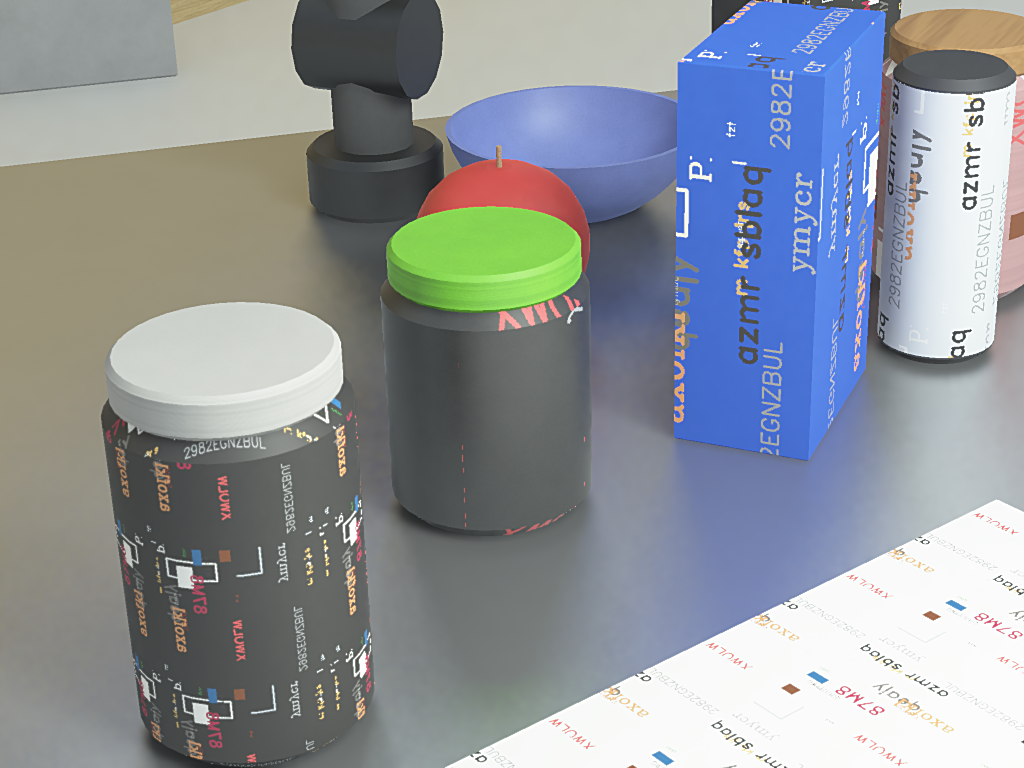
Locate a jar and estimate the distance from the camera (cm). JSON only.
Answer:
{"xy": [488, 369], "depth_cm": 73.3}

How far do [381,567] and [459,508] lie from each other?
0.124 feet

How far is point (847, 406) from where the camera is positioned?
33.98 inches

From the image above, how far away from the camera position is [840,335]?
2.748 feet

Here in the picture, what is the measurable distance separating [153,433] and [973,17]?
522 mm

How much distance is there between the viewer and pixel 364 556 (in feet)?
2.115

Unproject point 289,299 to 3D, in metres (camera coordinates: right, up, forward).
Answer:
(-0.111, 0.042, 0.986)

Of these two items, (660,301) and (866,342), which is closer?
(866,342)

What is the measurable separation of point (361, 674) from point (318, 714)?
0.072 ft

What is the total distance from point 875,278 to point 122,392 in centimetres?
50.0

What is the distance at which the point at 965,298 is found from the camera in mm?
881

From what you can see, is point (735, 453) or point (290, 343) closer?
point (290, 343)

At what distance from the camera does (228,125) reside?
10.569 ft

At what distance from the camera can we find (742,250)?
0.790 m

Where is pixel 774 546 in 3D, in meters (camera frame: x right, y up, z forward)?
(0.101, -0.062, 0.758)

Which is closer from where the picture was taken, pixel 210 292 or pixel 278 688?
pixel 278 688

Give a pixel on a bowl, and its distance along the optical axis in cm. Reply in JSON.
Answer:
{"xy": [578, 140], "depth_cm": 113.5}

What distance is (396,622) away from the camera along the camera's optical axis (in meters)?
0.717

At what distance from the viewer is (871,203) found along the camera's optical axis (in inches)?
33.62
